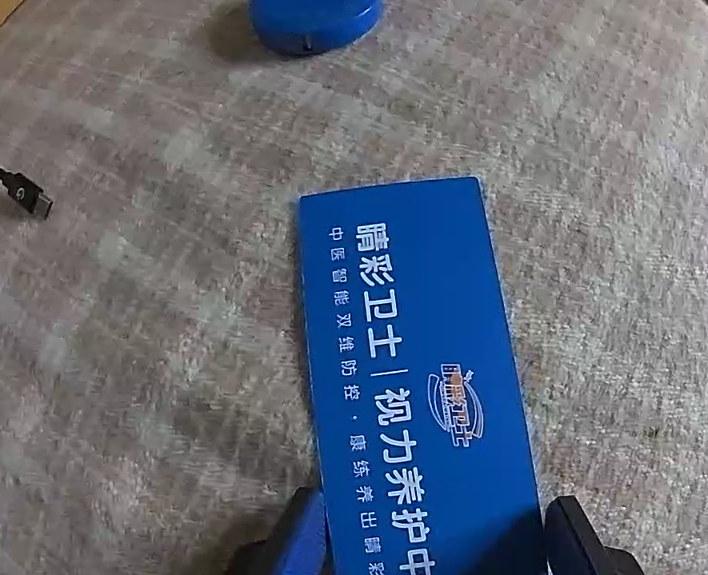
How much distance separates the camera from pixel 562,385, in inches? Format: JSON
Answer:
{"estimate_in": 5.1}
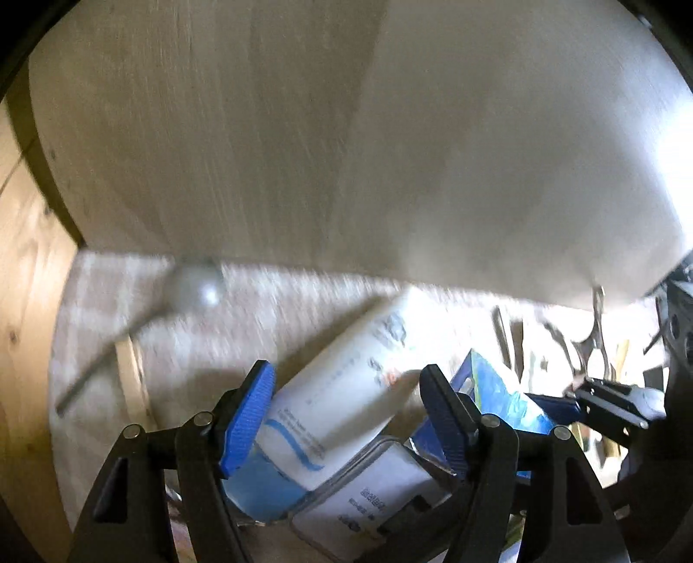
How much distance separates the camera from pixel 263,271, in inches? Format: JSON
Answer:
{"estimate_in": 5.4}
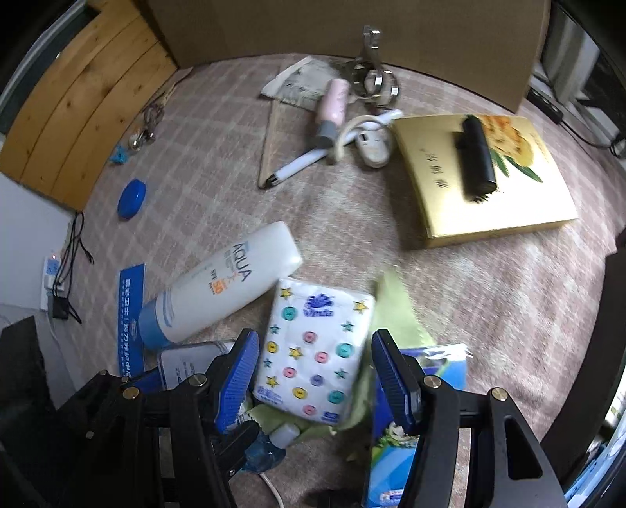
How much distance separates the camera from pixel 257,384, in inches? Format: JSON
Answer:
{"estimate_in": 4.8}
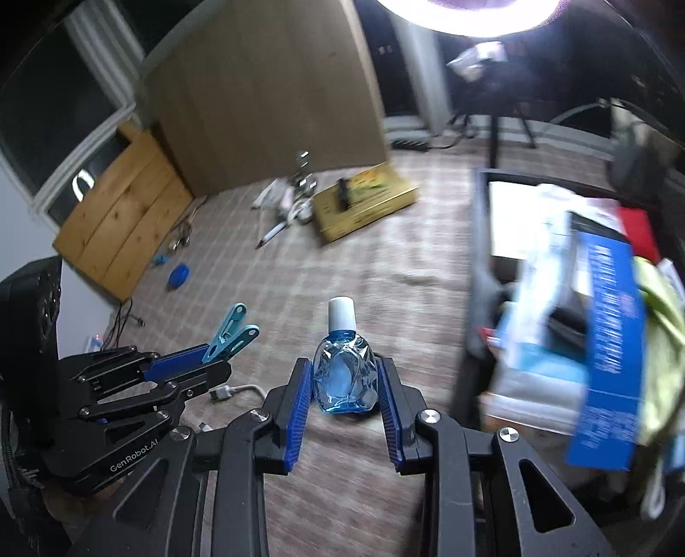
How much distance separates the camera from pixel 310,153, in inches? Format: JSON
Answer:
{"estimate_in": 16.8}
